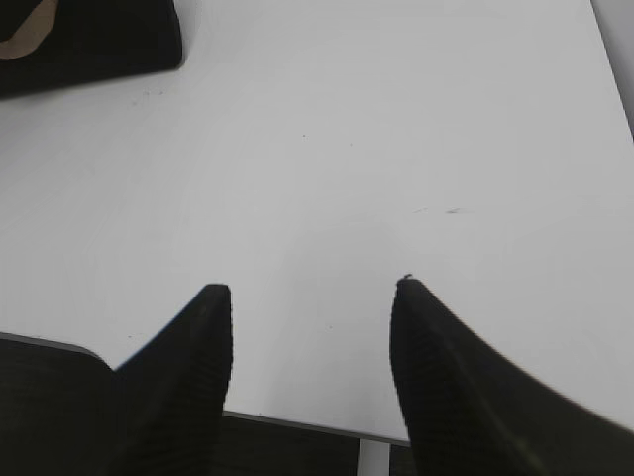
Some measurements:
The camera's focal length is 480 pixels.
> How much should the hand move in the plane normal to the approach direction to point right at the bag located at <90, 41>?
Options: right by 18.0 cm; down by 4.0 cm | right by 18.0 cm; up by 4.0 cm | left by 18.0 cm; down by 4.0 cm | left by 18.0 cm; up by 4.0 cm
left by 18.0 cm; up by 4.0 cm
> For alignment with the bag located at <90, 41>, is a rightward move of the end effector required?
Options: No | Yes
No
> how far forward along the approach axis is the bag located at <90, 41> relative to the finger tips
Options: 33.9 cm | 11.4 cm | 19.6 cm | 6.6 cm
33.9 cm
